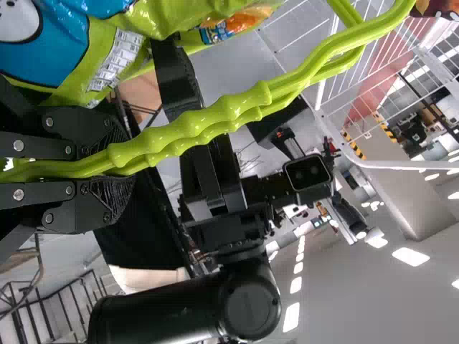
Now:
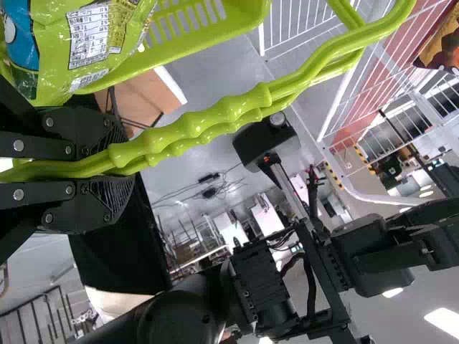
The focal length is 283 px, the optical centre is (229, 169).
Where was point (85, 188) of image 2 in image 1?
on the gripper
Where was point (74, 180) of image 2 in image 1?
on the gripper
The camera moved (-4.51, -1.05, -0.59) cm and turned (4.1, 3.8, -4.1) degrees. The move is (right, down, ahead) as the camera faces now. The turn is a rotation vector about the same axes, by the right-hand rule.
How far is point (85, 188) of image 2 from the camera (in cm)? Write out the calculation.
In image 1: it moves with the camera, so can't triangulate
Depth ≈ 14.6 cm
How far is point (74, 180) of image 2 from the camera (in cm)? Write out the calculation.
In image 1: it moves with the camera, so can't triangulate
Depth ≈ 14.1 cm
